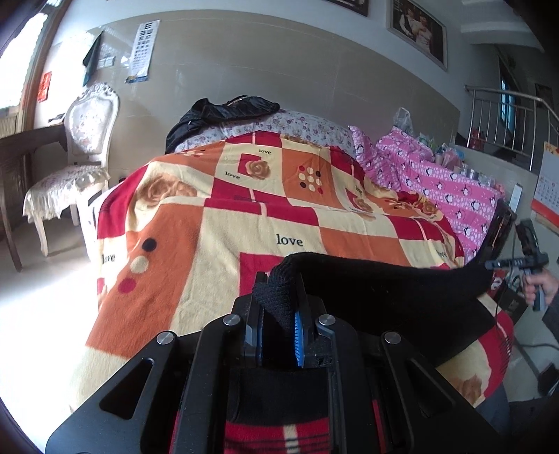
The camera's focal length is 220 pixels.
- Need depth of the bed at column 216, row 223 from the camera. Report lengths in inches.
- The depth is 16.7 inches.
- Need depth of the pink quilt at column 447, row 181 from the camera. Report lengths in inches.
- The depth is 37.2 inches.
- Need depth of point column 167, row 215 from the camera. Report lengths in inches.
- The depth is 15.8 inches.
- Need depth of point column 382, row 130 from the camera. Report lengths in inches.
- The depth is 59.4 inches.
